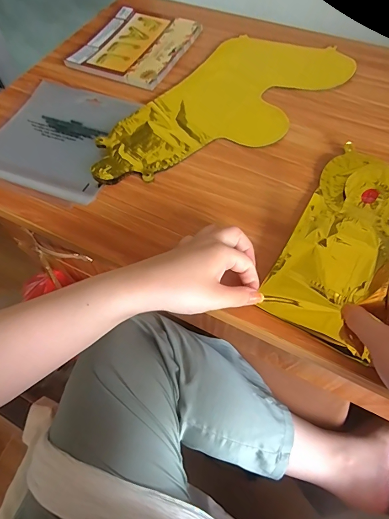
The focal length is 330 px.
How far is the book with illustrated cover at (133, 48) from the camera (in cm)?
57.5
